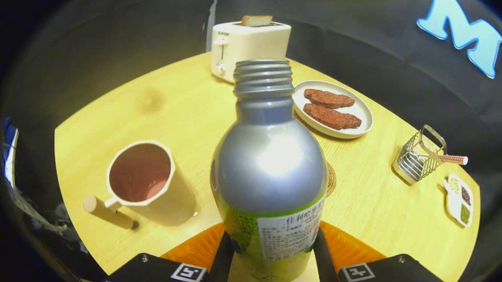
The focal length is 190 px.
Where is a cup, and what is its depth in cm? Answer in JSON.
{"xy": [148, 188], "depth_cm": 22.2}
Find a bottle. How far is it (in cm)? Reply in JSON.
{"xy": [268, 178], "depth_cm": 7.3}
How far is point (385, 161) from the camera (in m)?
0.324
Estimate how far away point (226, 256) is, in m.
0.100
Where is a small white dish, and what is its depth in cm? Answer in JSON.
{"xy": [359, 109], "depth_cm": 41.1}
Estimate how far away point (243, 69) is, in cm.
7.4
